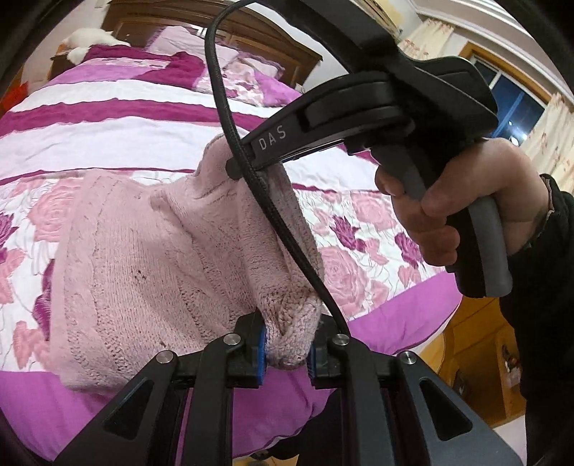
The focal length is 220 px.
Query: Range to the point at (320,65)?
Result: 171.0 centimeters.
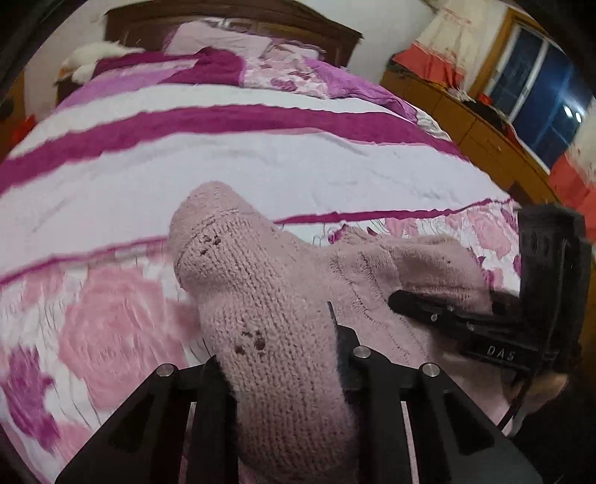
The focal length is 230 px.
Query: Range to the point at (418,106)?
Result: 150.5 centimeters.
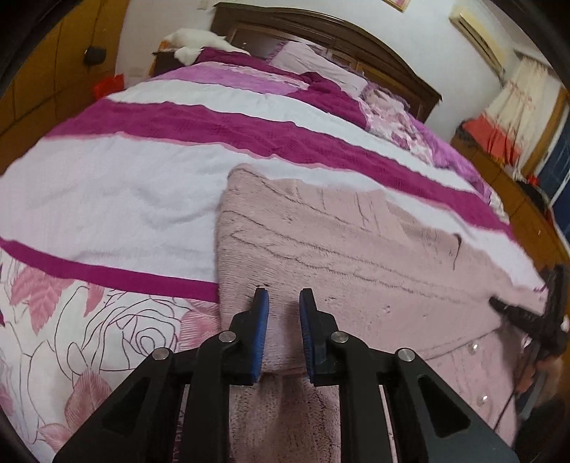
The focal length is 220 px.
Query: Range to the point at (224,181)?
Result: 20.3 centimeters.
